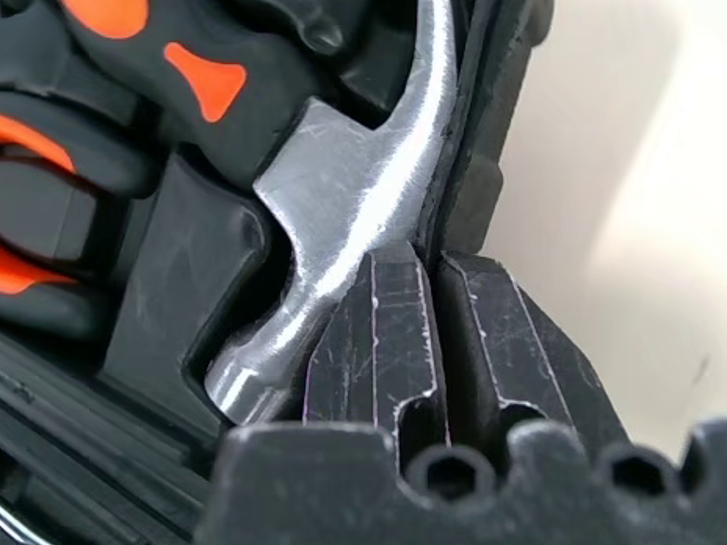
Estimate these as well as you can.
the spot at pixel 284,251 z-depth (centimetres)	11.4
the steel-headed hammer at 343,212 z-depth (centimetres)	10.7
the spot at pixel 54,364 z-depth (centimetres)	12.8
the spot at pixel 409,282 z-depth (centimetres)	8.5
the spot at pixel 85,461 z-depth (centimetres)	12.4
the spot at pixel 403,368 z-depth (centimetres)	6.7
